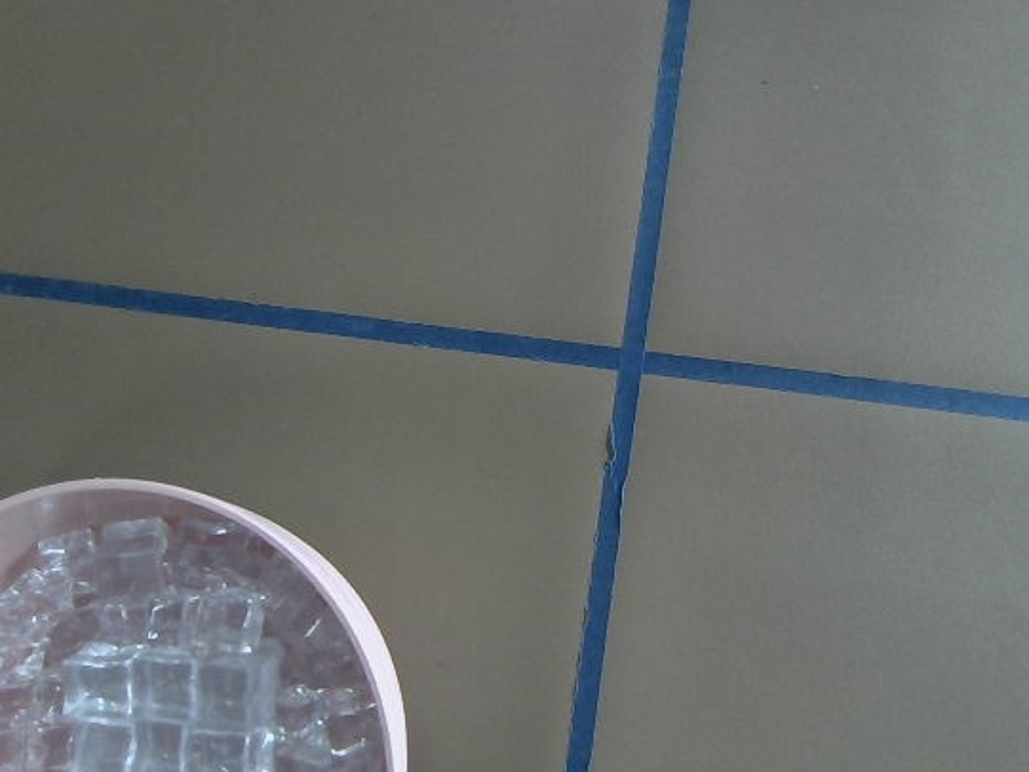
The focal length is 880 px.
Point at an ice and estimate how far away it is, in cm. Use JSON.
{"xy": [99, 670], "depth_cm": 32.2}
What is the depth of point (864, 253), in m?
0.388
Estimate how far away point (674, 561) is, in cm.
37.8
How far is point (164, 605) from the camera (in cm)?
33.2
